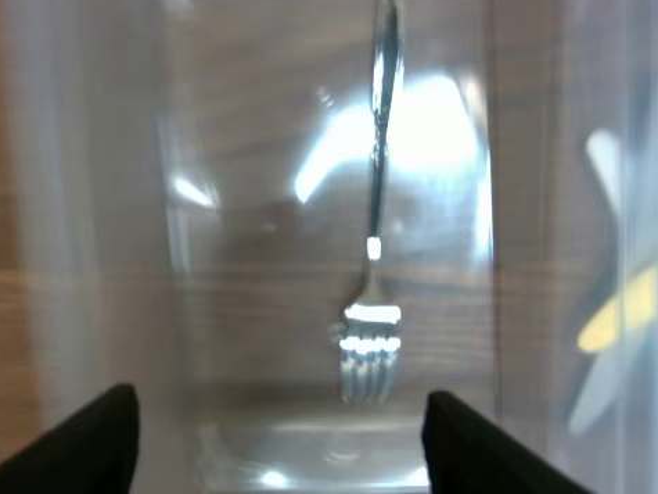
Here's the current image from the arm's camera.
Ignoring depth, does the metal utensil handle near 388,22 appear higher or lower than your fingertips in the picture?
Higher
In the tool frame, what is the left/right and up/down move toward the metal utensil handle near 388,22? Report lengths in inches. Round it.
Right: 2 inches, up: 3 inches
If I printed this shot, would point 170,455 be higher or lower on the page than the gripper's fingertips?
Lower
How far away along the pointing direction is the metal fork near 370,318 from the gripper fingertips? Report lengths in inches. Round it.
5 inches
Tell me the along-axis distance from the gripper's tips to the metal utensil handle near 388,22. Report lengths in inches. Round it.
7 inches
